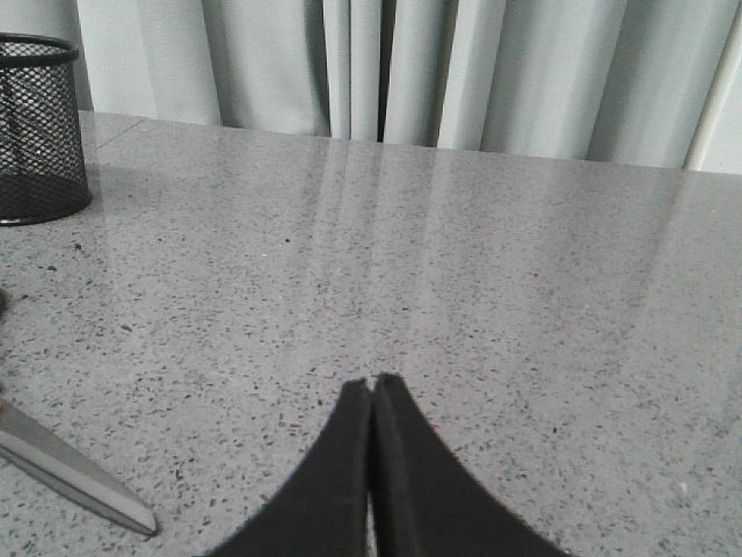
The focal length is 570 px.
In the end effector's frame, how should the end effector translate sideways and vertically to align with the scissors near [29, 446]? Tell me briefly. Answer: Move 116 millimeters left and 53 millimeters down.
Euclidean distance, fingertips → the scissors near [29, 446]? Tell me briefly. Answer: 141 millimeters in a straight line.
